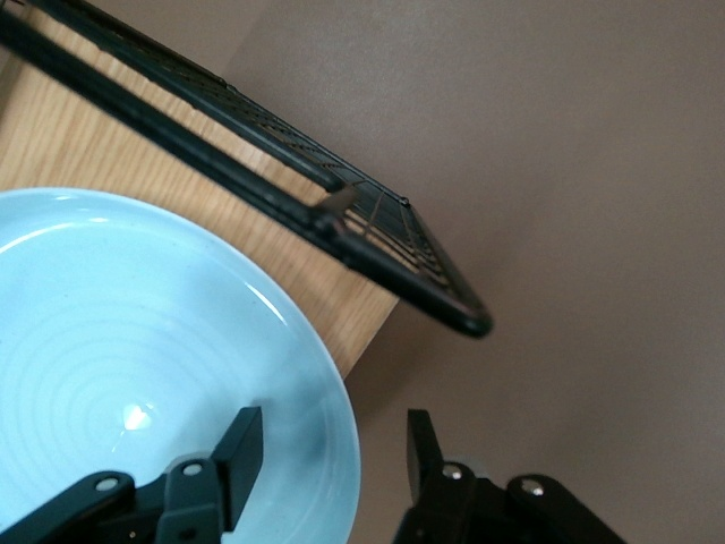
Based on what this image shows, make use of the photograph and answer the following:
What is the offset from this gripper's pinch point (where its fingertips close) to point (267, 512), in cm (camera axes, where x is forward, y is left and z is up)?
(0.1, 2.6, -3.1)

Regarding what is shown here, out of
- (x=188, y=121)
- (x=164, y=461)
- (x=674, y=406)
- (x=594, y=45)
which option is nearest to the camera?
(x=188, y=121)

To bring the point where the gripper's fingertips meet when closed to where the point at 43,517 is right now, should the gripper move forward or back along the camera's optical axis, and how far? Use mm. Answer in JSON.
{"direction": "back", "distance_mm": 67}

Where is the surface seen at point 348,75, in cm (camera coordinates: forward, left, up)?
(28.6, 1.1, 13.0)

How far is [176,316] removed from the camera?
15.4 cm

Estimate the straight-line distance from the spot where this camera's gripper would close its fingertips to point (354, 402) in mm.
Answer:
182

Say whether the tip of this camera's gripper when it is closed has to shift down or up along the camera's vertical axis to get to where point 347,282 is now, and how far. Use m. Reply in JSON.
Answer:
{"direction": "up", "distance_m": 0.057}

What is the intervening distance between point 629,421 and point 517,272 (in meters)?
0.15

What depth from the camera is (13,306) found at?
0.16 m

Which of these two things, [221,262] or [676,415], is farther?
[676,415]

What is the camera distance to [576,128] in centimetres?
28.5

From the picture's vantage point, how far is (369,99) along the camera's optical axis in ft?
0.94

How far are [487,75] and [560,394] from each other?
0.23 m

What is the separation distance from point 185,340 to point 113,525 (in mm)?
66

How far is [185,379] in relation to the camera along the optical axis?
0.16 m

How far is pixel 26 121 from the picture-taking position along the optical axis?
0.14 m

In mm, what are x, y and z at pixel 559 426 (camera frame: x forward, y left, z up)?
(333, -148, -117)

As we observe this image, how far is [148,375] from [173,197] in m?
0.07

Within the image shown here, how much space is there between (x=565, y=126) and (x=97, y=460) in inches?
12.25

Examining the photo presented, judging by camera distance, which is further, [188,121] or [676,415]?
[676,415]

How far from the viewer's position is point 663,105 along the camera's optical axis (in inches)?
10.97

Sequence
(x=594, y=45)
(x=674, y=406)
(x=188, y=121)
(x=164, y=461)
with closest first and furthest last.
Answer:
1. (x=188, y=121)
2. (x=164, y=461)
3. (x=594, y=45)
4. (x=674, y=406)

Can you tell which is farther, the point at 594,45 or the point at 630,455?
the point at 630,455

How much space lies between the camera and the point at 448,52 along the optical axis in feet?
0.92

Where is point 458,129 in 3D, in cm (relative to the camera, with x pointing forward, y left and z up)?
(28.9, -6.1, 9.5)

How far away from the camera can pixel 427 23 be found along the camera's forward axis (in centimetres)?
27.6

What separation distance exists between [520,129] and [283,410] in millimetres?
234
